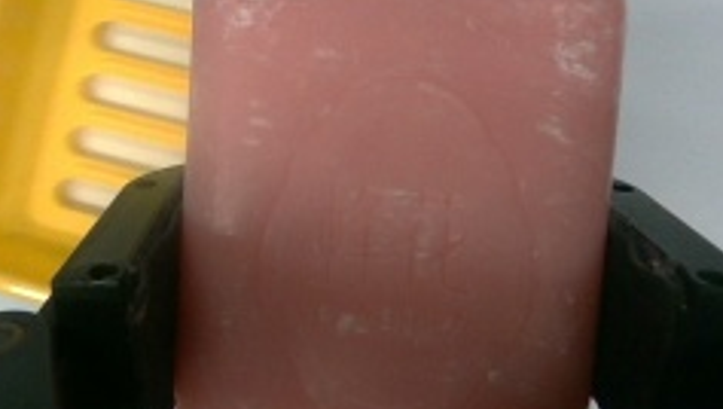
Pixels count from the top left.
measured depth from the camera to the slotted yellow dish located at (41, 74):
20.0 centimetres
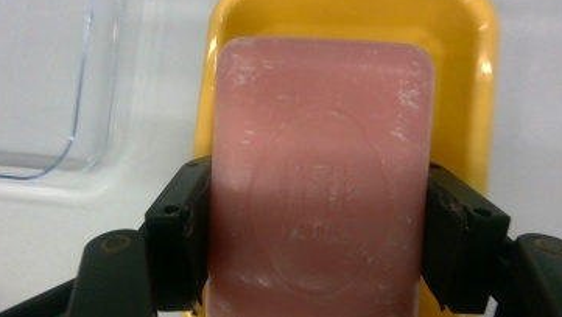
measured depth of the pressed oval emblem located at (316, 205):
7.0 centimetres
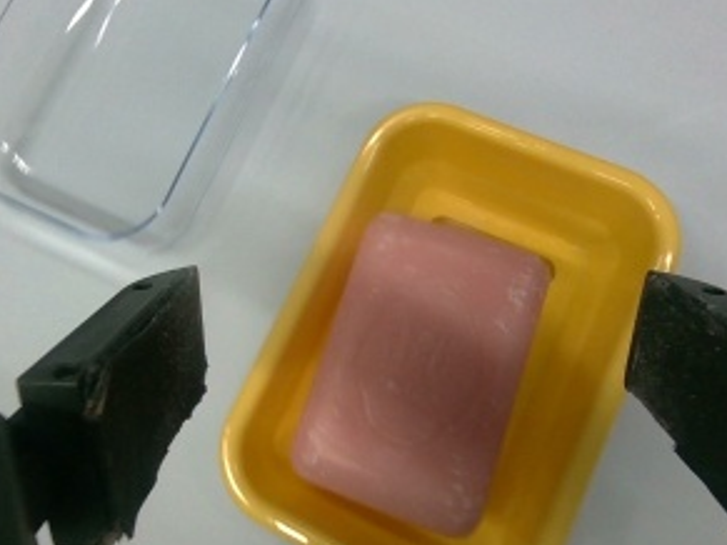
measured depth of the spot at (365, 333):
14.4 centimetres
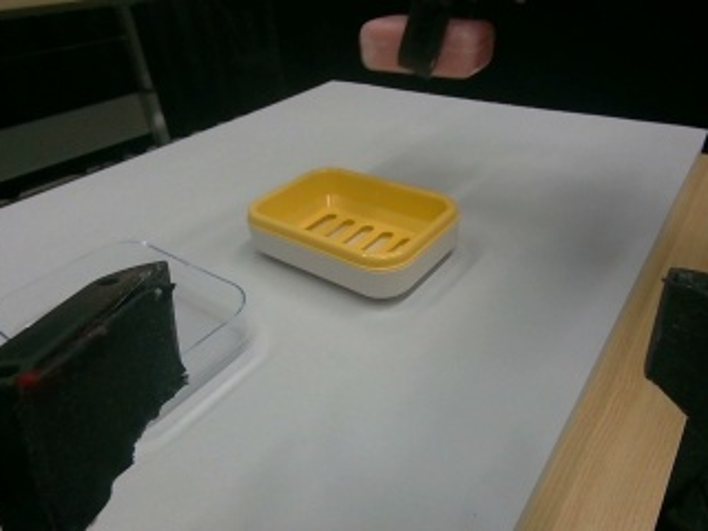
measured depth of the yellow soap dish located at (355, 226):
35.7 centimetres
